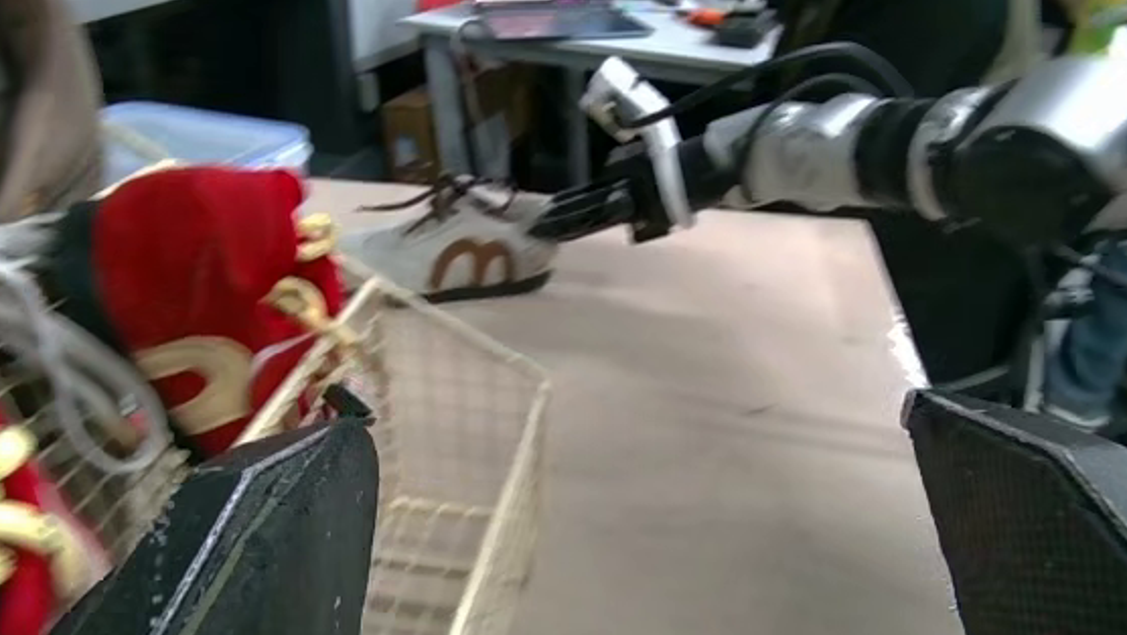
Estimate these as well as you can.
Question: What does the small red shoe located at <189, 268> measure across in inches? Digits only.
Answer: 2.7

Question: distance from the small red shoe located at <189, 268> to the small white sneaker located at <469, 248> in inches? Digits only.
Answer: 13.1

